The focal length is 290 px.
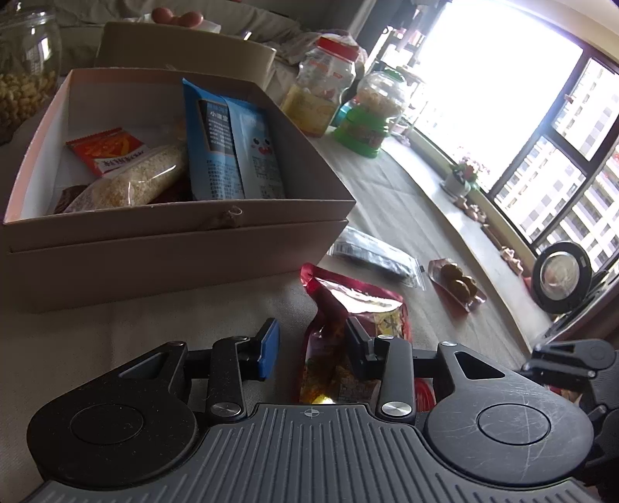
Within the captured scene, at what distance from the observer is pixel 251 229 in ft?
0.487

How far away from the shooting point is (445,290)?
0.935 ft

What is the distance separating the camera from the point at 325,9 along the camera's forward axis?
1.610 meters

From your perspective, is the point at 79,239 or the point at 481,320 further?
the point at 481,320

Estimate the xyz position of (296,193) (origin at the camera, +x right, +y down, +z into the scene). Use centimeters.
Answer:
(-1.1, -4.9, 22.5)

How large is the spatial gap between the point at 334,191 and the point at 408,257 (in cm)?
13.0

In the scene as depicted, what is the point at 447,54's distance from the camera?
7.851 feet

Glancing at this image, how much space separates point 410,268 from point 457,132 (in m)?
3.103

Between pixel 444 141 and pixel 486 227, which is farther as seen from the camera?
pixel 444 141

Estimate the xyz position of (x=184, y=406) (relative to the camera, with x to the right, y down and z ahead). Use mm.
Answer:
(-31, 36, 59)

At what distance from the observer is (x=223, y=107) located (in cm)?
19.6

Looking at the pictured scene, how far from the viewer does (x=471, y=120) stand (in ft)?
8.104

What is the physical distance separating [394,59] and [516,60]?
1527 mm

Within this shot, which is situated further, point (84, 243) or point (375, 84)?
point (375, 84)

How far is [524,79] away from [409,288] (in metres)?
3.105

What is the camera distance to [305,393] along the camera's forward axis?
0.130 meters

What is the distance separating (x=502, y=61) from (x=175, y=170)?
3331mm

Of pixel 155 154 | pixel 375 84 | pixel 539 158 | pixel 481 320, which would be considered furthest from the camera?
pixel 539 158

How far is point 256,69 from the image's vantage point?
30.9 centimetres

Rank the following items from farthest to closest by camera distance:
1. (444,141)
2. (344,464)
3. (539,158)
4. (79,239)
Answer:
(444,141)
(539,158)
(79,239)
(344,464)

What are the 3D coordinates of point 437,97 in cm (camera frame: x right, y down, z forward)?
(143.6, -179.8, 270.7)

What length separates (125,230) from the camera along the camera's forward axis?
0.346ft

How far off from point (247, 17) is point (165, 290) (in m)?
2.026
